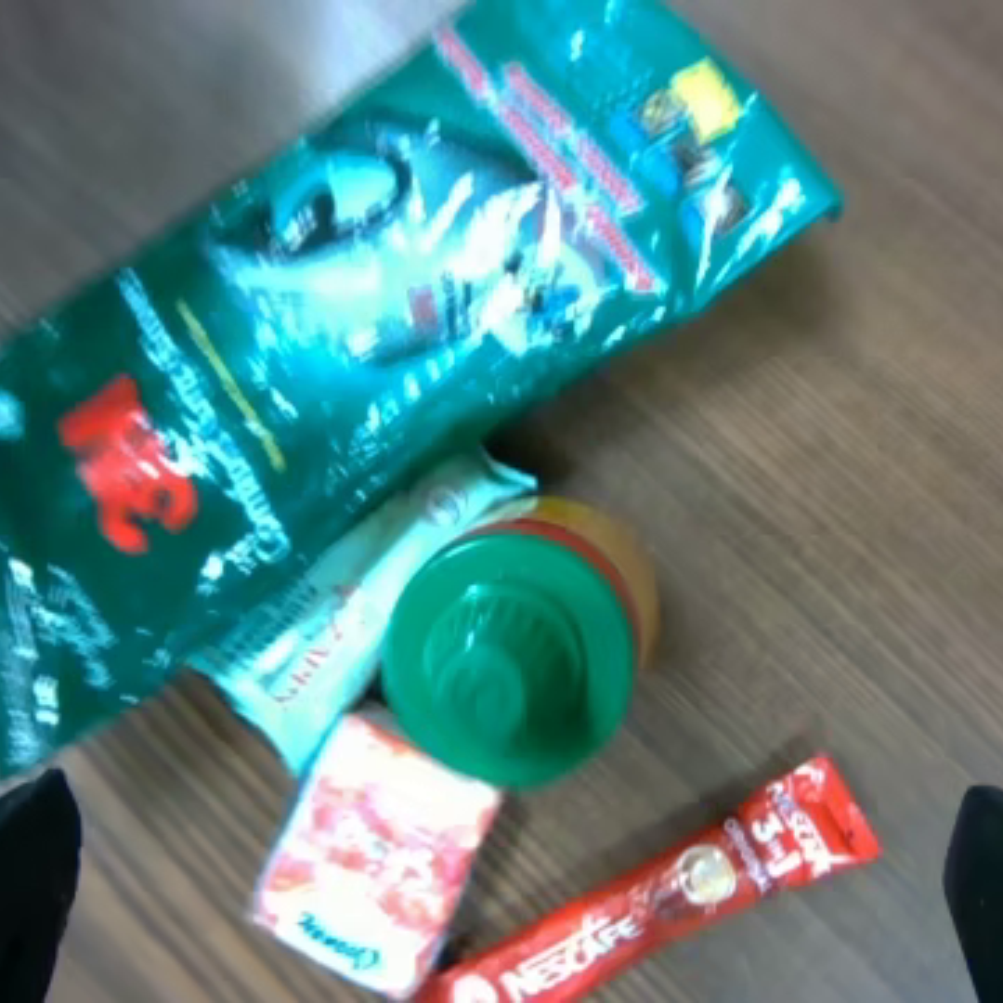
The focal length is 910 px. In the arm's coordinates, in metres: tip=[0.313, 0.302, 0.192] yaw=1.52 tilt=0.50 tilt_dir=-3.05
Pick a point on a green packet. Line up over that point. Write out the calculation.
Green packet: pixel (536, 196)
Going straight down, the gripper lands at: (535, 745)
Gap right in the picture ≈ -0.007 m
Gap up in the picture ≈ 0.134 m
Picture right, in the arm's axes = (cos(yaw), sin(yaw)) = (cos(1.52), sin(1.52)) = (0.051, 0.999)
Picture up, in the arm's axes = (-sin(yaw), cos(yaw)) = (-0.999, 0.051)
Move = gap right * picture right + gap up * picture up = -0.007 * (0.051, 0.999) + 0.134 * (-0.999, 0.051) = (-0.134, 0.000) m
Target = tip + move = (0.313, 0.302) + (-0.134, 0.000) = (0.179, 0.302) m
Distance to move = sqrt((-0.134)^2 + 0.000^2) = 0.134 m
Already lined up (within 0.02 m)? 0.134 >= 0.02, so no
